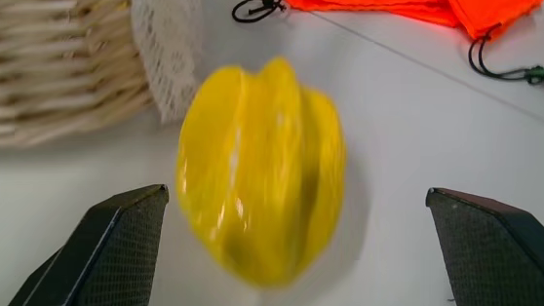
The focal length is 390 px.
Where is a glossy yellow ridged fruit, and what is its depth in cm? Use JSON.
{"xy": [262, 153], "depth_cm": 14.4}
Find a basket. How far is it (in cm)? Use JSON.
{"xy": [48, 67], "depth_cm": 15.4}
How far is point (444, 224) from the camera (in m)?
0.094
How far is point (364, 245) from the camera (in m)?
0.190
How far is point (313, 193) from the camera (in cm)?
15.5
